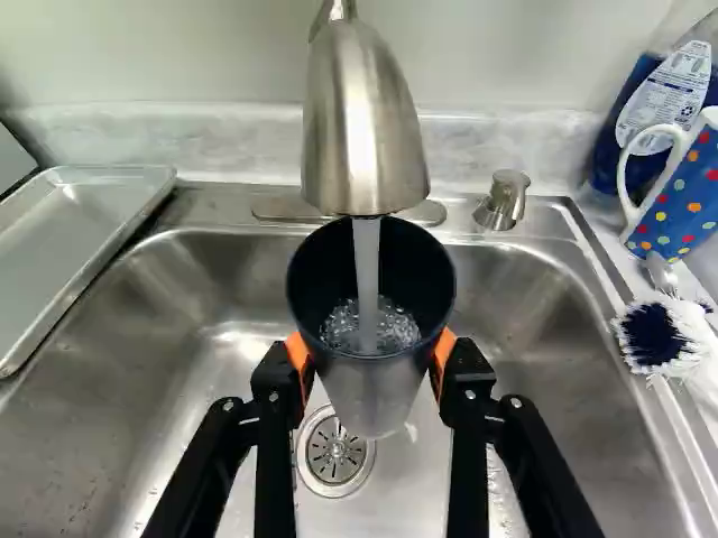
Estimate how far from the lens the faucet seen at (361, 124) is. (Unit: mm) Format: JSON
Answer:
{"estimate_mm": 95}
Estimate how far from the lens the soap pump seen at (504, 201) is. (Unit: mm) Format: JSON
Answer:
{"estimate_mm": 317}
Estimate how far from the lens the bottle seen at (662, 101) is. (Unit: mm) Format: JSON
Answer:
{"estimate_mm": 259}
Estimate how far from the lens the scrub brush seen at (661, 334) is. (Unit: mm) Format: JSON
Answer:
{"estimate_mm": 204}
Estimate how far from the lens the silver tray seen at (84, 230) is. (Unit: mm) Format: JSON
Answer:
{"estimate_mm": 346}
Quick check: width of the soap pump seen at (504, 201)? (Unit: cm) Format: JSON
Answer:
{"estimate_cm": 4.5}
